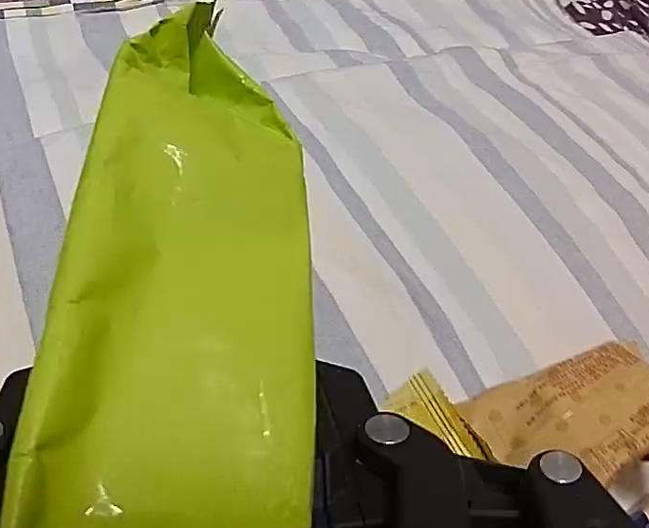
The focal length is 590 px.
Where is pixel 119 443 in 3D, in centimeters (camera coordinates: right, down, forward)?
(-2.4, 2.3, 6.8)

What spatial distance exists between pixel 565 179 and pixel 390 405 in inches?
7.85

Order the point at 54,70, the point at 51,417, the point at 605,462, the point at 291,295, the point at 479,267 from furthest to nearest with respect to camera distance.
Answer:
the point at 54,70 > the point at 479,267 > the point at 605,462 > the point at 291,295 > the point at 51,417

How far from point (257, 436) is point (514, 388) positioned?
169 millimetres

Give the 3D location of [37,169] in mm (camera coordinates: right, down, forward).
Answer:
(-135, -43, 250)

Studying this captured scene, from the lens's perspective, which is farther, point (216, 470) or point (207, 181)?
point (207, 181)

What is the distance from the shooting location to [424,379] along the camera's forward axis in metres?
0.221

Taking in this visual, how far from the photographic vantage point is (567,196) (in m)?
0.324

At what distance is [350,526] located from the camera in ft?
0.231

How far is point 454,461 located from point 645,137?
407 millimetres

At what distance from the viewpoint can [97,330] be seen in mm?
73

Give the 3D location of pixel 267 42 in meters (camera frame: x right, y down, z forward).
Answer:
(-0.041, -0.173, 0.436)

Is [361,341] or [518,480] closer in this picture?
[518,480]

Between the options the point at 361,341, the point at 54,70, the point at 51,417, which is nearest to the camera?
the point at 51,417

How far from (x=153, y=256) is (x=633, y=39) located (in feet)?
2.100

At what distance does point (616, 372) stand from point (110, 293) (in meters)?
0.205

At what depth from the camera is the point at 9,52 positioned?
35.3cm

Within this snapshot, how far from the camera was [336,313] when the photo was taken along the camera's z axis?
240 millimetres

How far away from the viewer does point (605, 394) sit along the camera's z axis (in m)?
0.203

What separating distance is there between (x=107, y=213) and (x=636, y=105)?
0.467m

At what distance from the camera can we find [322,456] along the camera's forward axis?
0.264 feet

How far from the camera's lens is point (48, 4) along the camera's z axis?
39.8 centimetres

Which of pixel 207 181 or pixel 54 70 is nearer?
pixel 207 181
